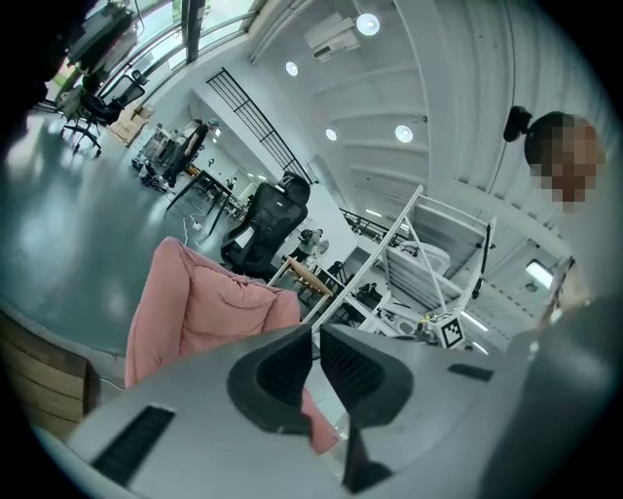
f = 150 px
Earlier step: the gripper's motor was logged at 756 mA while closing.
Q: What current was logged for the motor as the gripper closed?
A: The motor was logged at 756 mA.
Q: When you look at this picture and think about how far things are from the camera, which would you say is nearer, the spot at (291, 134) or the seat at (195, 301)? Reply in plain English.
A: The seat at (195, 301) is closer.
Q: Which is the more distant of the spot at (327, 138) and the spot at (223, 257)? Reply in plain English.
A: The spot at (327, 138), by depth.
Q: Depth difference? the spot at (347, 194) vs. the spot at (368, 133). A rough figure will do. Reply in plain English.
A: Depth difference is 2.7m.
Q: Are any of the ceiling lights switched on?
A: Yes, several are on.
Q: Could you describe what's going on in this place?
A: This is a wide, fisheye view of a bright indoor workspace with a shiny floor, large windows and round ceiling lights. Dark gripper jaws are in the foreground, with a pink cloth just beyond them and office chairs and tables further back. A person whose face is blurred is at the right side.
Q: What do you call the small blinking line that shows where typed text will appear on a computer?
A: The cursor.
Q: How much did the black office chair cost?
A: Can't tell from the photo.
